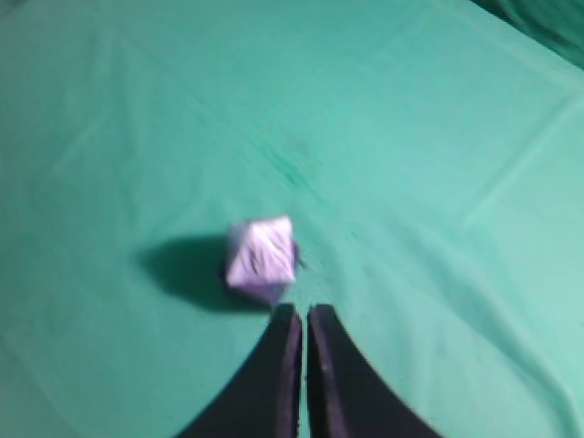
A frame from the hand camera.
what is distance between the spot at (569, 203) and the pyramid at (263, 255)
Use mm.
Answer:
348 millimetres
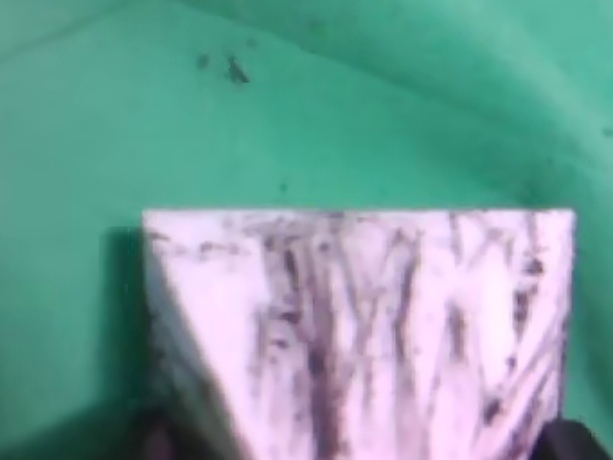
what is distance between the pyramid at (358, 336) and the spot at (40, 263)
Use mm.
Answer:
60 millimetres
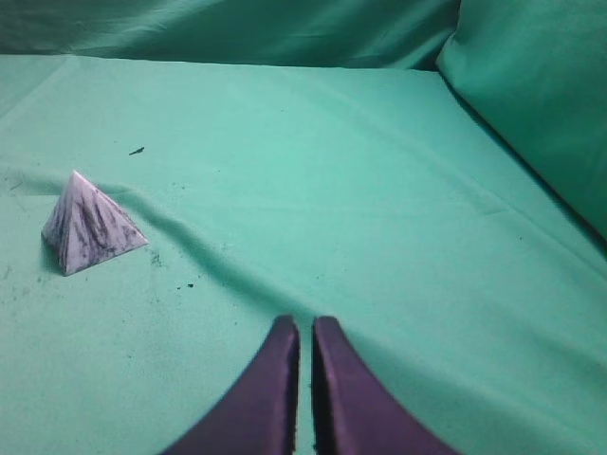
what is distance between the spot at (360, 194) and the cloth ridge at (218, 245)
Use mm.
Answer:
139 millimetres
